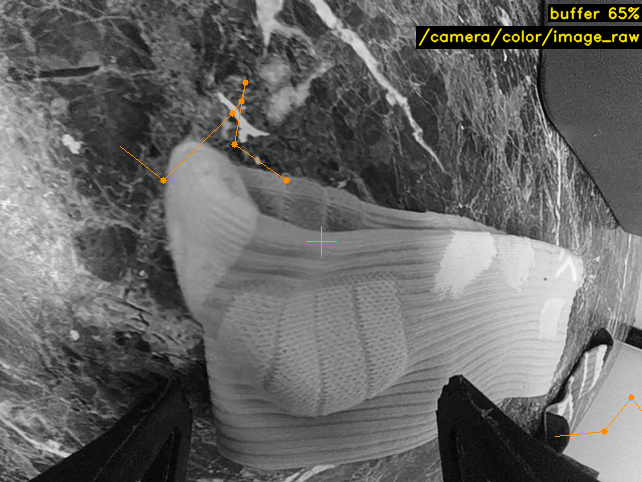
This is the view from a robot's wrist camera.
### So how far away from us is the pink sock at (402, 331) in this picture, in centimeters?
10.0 cm.

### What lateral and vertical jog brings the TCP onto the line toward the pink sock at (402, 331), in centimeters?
Right by 2.7 cm, up by 1.9 cm.

